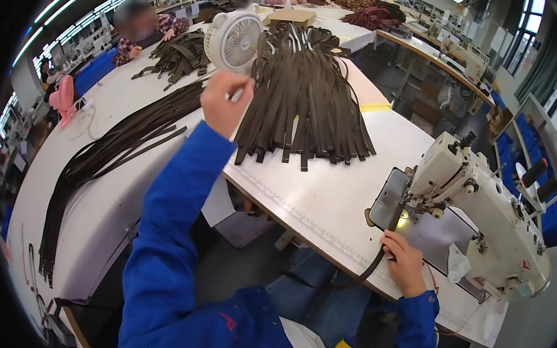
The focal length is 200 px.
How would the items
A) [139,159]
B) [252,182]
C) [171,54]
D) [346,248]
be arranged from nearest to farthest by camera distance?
[346,248]
[252,182]
[139,159]
[171,54]

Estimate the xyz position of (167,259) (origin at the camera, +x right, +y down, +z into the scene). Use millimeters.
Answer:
(-157, 116, 228)

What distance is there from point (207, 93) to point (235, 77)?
0.045m

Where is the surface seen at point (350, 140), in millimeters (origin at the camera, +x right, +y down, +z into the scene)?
(179, -85, 476)

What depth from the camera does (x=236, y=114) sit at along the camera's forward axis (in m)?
0.287

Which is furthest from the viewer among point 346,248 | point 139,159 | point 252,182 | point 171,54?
point 171,54

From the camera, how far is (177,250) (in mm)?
256

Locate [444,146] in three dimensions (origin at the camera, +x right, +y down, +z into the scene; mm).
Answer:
(258, -45, 230)

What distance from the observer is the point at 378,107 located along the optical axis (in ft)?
1.896

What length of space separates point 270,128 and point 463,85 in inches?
72.74

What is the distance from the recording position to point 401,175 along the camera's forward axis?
0.454 meters

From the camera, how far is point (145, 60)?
92.5 centimetres

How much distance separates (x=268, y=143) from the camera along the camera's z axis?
1.536 feet

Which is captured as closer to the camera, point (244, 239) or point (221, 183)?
point (221, 183)

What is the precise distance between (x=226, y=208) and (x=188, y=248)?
379mm

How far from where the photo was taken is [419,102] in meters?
1.668

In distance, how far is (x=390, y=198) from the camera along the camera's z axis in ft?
1.384

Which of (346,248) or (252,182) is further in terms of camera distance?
(252,182)

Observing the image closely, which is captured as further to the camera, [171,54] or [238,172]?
[171,54]

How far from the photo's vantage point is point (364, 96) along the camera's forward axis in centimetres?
60.1

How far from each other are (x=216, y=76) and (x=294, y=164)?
279 millimetres

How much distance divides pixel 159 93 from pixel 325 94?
642mm

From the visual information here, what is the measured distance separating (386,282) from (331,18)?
72.01 inches
